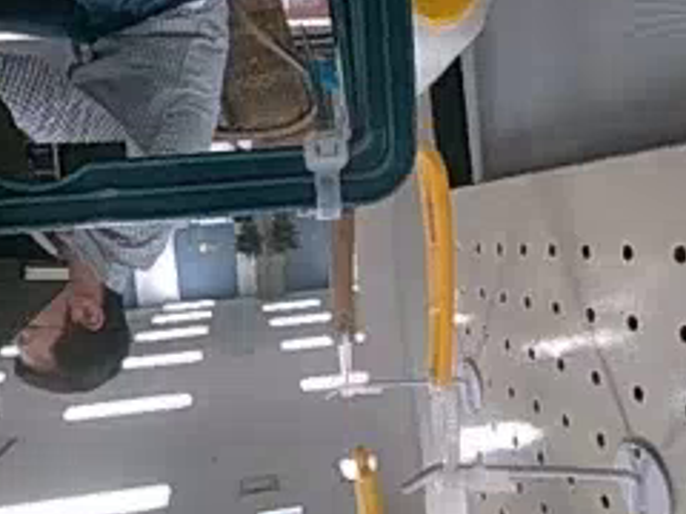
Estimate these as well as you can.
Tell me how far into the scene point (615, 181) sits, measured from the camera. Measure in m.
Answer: ~0.259 metres
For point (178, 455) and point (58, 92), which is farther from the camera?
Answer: Point (178, 455)
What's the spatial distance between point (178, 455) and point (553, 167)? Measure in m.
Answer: ~3.885 metres
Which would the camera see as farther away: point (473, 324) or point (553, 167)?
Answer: Point (473, 324)
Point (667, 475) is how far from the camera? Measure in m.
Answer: ~0.244 metres
